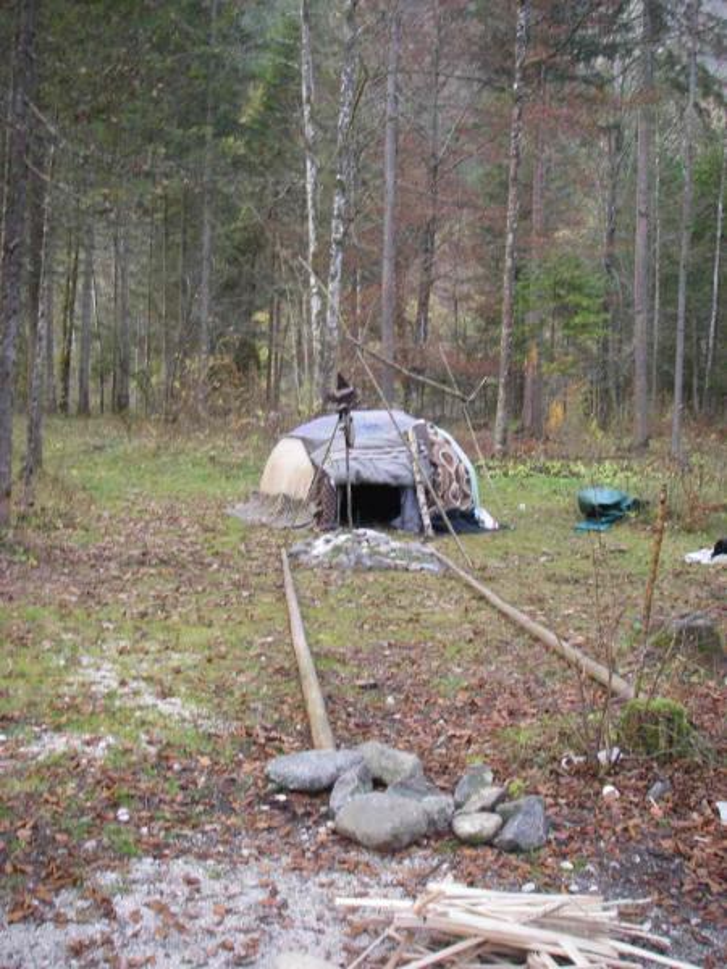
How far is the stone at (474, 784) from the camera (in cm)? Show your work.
Endpoints: (453, 800), (491, 770)
Real size: about 21.5 cm
Size in pixels = sqrt((491 - 453)^2 + (800 - 770)^2) = 48 px
Focal length: about 970 px
Distance = focal length * real size / size in pixels = 970 * 21.5 / 48 = 434.5 cm
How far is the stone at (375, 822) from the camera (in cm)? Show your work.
Endpoints: (334, 821), (428, 822)
Real size: about 38.4 cm
Size in pixels = sqrt((428 - 334)^2 + (822 - 821)^2) = 94 px
Distance = focal length * real size / size in pixels = 970 * 38.4 / 94 = 396.3 cm
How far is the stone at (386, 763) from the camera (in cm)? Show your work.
Endpoints: (356, 749), (423, 772)
Real size: about 32.4 cm
Size in pixels = sqrt((423 - 356)^2 + (772 - 749)^2) = 71 px
Distance = focal length * real size / size in pixels = 970 * 32.4 / 71 = 442.6 cm
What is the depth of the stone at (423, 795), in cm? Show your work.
Endpoints: (397, 781), (447, 831)
Real size: about 30.3 cm
Size in pixels = sqrt((447 - 397)^2 + (831 - 781)^2) = 71 px
Distance = focal length * real size / size in pixels = 970 * 30.3 / 71 = 414.0 cm
